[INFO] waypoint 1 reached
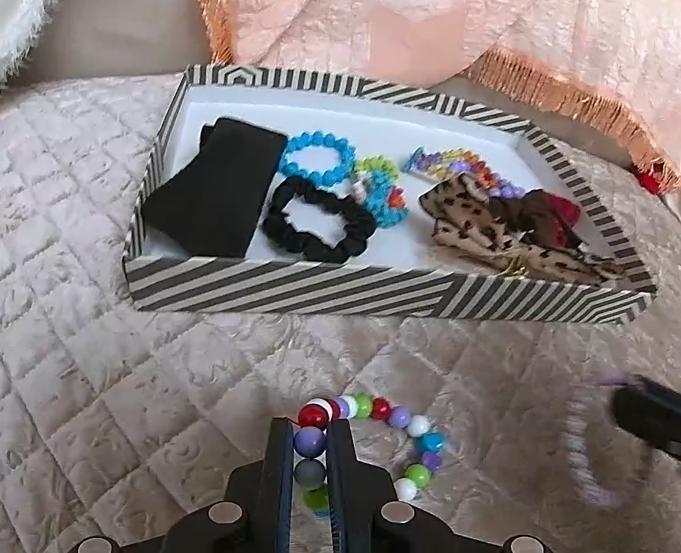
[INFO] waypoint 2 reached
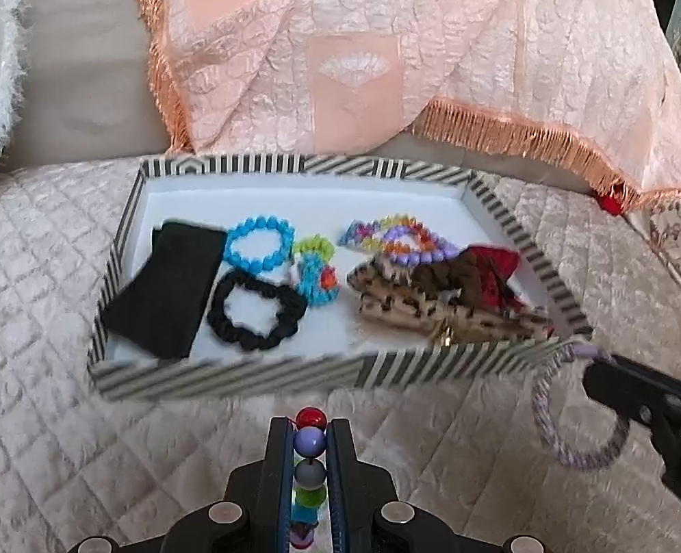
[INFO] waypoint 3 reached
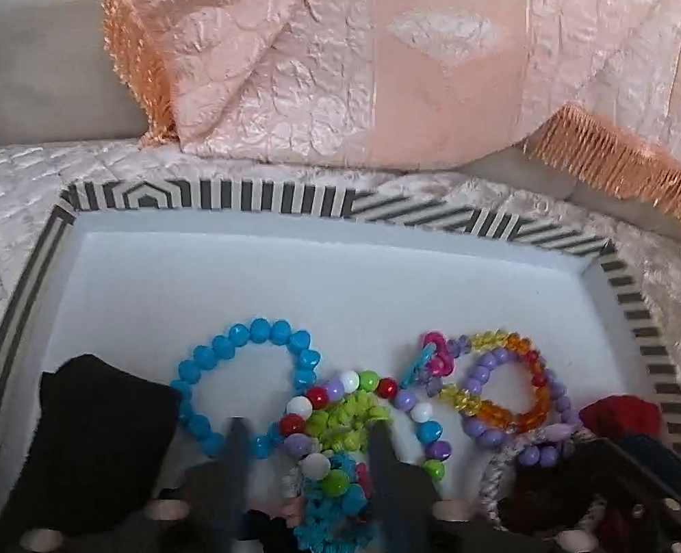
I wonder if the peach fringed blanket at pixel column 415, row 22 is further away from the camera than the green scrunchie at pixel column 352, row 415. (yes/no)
yes
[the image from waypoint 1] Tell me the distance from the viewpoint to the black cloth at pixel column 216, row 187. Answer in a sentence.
The photo places the black cloth at pixel column 216, row 187 at a depth of 0.198 m.
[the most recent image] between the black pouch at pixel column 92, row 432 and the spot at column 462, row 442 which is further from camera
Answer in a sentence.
Comparing how far the black pouch at pixel column 92, row 432 and the spot at column 462, row 442 are from the camera, the farther is the spot at column 462, row 442.
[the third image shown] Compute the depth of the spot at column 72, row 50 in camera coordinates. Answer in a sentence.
The camera sees the spot at column 72, row 50 at a depth of 0.248 m.
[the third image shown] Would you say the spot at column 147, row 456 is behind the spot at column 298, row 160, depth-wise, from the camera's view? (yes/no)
no
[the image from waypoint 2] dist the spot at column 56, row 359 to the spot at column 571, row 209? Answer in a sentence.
The straight-line distance between the spot at column 56, row 359 and the spot at column 571, row 209 is 0.586 m.
